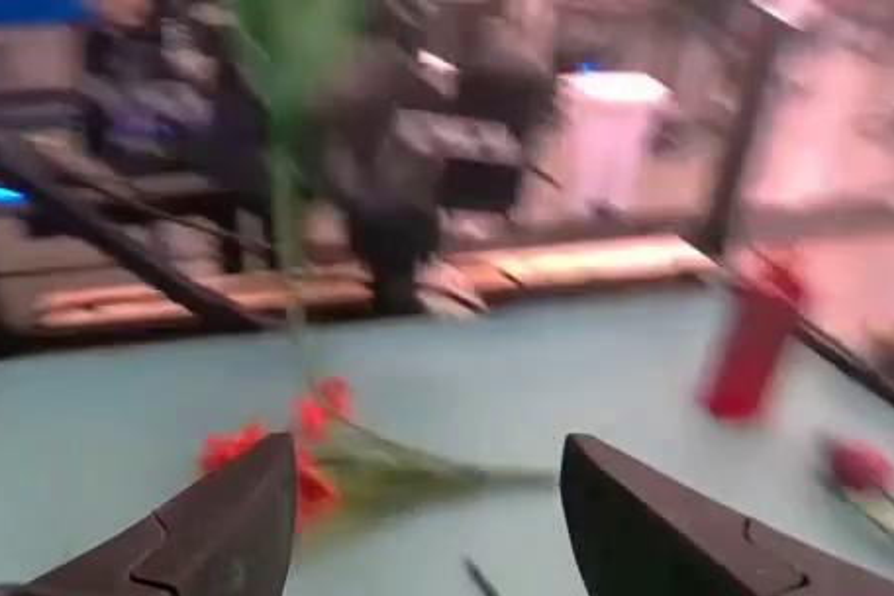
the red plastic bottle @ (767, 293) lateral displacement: Right: 0.275 metres.
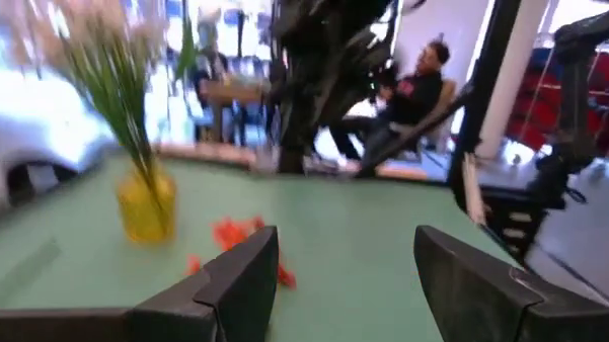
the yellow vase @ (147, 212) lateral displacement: Left: 0.224 metres.
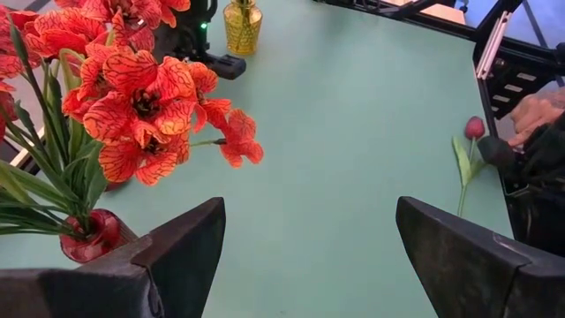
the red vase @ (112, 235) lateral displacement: Left: 0.171 metres.
